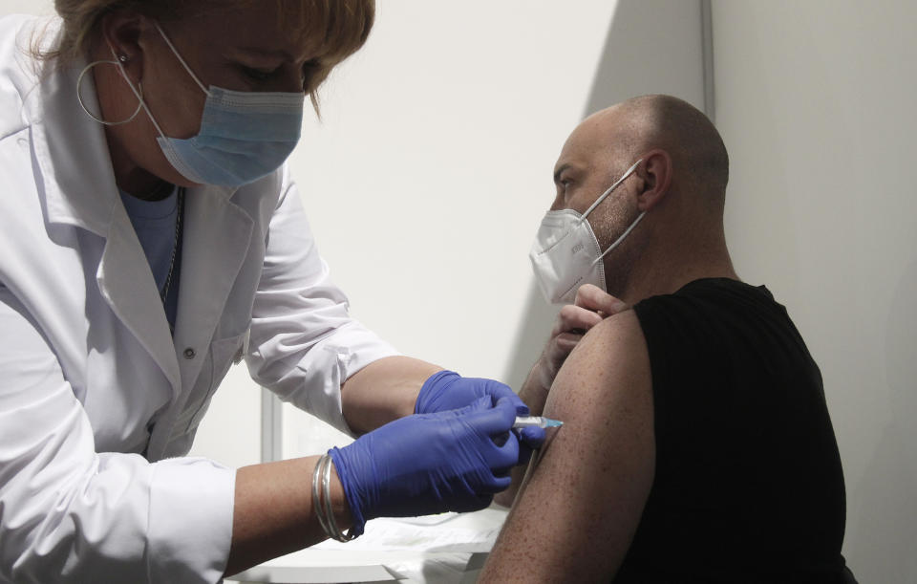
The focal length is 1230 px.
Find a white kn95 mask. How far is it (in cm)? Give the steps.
Location: (572, 249)
Edge pixels: (543, 295), (639, 160)
Span in the image = sqrt((639 - 543)^2 + (295 - 160)^2) = 166 px
True span ≈ 18.6 cm
Depth = focal length * true span / span in the image = 1230 * 18.6 / 166 = 137.8 cm
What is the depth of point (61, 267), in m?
1.056
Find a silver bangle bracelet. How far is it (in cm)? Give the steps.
Location: (329, 508)
Edge pixels: (325, 455), (341, 541)
Span in the image = sqrt((341 - 325)^2 + (541 - 455)^2) = 87 px
True span ≈ 7.2 cm
Depth = focal length * true span / span in the image = 1230 * 7.2 / 87 = 101.8 cm
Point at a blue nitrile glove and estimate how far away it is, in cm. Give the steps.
Location: (430, 463)
Edge pixels: (344, 487), (514, 438)
Span in the image = sqrt((514 - 344)^2 + (487 - 438)^2) = 177 px
True span ≈ 15.0 cm
Depth = focal length * true span / span in the image = 1230 * 15.0 / 177 = 104.2 cm
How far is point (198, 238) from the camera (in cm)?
119.9
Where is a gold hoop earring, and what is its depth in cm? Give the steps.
Location: (87, 109)
Edge pixels: (79, 74), (136, 117)
Span in the image = sqrt((136 - 79)^2 + (117 - 74)^2) = 71 px
True span ≈ 6.3 cm
Depth = focal length * true span / span in the image = 1230 * 6.3 / 71 = 109.1 cm
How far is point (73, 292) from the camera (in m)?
1.060
